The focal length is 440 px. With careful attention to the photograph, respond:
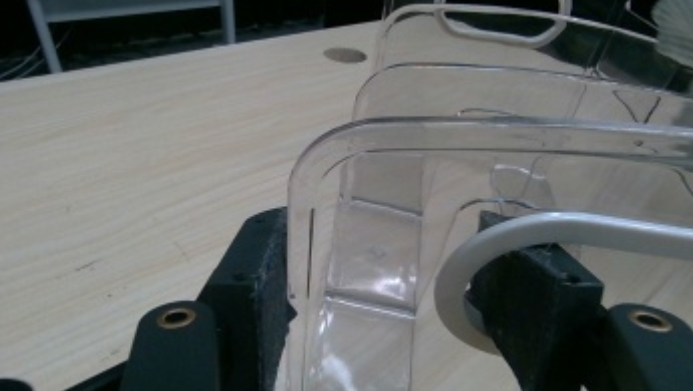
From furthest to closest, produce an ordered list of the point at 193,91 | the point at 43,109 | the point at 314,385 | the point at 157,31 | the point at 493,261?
the point at 157,31, the point at 193,91, the point at 43,109, the point at 314,385, the point at 493,261

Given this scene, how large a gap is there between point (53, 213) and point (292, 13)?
241.3 centimetres

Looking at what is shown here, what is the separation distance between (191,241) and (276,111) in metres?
0.169

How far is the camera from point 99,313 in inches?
8.02

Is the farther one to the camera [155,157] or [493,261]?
[155,157]

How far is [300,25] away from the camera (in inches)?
98.21

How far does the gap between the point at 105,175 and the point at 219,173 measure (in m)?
0.074

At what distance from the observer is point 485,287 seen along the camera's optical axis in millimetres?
93

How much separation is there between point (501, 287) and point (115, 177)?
274mm

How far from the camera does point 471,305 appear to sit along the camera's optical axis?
9.4 centimetres

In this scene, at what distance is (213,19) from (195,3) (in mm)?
371

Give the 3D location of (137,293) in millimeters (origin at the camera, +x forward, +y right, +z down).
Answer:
(215, -104, 49)

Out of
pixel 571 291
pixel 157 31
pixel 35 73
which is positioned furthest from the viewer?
pixel 157 31

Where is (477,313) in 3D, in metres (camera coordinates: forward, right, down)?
(0.095, 0.029, 0.026)

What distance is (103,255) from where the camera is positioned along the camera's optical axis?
0.763ft

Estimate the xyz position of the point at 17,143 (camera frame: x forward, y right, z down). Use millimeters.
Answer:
(310, -235, -37)

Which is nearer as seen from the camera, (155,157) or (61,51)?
(155,157)

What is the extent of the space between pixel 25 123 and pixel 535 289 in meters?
0.384

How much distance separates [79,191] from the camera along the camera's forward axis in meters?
0.274

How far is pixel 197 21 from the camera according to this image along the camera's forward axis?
223.9 cm

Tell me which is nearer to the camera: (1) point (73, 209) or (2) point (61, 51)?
(1) point (73, 209)

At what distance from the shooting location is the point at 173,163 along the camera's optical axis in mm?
307

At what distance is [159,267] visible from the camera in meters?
0.230
